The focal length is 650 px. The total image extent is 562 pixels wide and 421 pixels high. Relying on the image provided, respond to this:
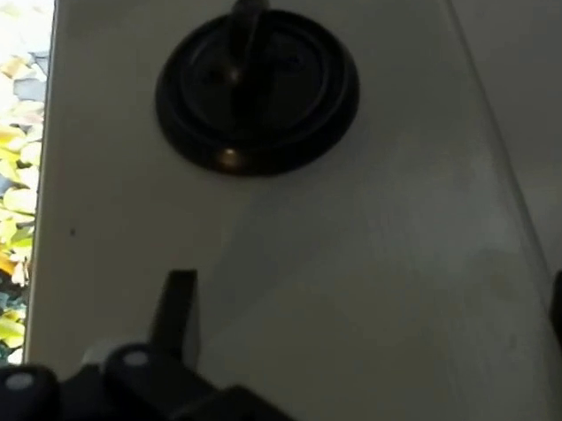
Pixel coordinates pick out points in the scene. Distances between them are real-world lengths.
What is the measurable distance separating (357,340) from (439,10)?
14.0 centimetres

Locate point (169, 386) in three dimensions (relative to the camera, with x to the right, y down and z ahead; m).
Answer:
(-0.018, 0.029, 0.105)

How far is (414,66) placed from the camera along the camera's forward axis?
0.749 feet

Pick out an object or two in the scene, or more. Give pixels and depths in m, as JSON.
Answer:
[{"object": "deadbolt", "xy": [257, 92], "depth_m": 0.199}]

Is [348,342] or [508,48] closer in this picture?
[348,342]

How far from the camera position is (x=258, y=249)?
0.598ft

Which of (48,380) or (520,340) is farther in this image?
(520,340)

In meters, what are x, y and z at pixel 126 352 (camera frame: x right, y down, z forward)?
(-0.028, 0.025, 0.115)

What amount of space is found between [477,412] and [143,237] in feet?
0.32

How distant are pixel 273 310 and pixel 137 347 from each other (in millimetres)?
60

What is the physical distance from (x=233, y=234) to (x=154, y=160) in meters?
0.04

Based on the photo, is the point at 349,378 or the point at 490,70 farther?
the point at 490,70

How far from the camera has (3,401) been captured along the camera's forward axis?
0.328 feet

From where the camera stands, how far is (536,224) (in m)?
0.20

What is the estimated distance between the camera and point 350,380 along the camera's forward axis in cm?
16.2

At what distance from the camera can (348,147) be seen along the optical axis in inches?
8.08

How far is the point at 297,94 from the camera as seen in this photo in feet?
0.66

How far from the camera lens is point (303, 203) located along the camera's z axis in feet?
0.63
